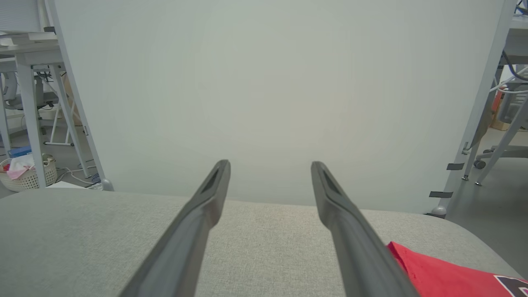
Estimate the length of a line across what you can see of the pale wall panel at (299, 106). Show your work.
Physical size ≈ 117.5 cm
Edge pixels: (83, 106), (472, 106)
Size in the image = 472 − 83 = 389 px
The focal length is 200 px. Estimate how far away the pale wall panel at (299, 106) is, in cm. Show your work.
Depth = focal length × physical size / size in the image = 200 × 117.5 / 389 = 60.4 cm
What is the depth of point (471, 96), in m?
0.482
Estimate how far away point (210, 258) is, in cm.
29.4
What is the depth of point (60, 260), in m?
0.283
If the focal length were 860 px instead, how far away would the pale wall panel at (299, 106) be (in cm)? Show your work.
Depth = focal length × physical size / size in the image = 860 × 117.5 / 389 = 259.8 cm
